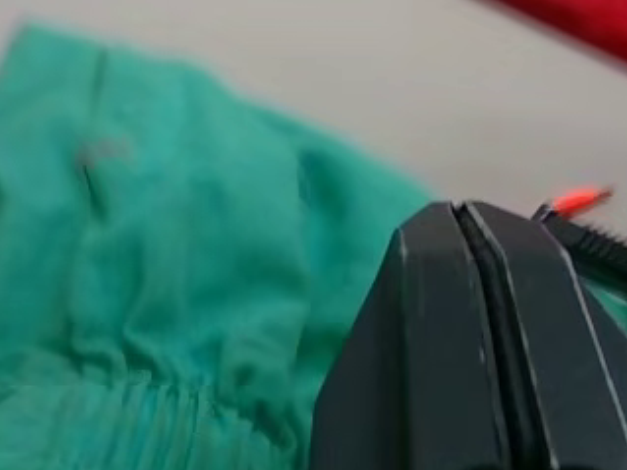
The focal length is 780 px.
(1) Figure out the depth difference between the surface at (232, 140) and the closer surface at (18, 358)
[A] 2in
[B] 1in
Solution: A
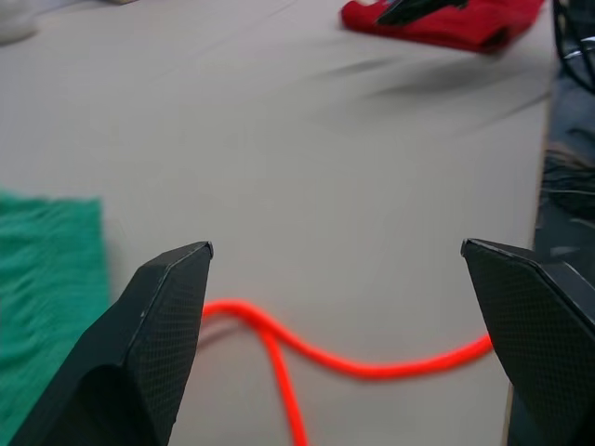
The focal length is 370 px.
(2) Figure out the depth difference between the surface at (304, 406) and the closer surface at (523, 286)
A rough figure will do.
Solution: 3in.
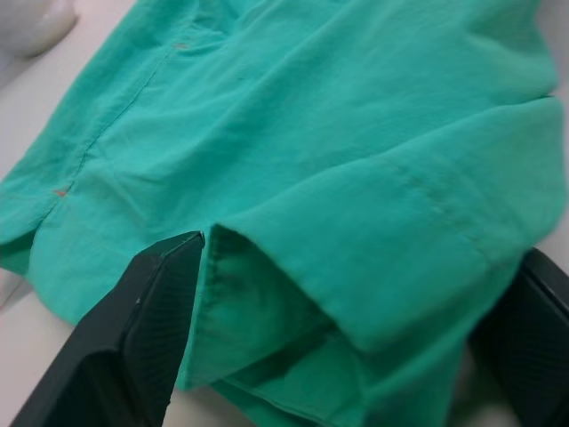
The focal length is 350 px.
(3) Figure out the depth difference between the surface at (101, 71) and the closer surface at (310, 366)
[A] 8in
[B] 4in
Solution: B
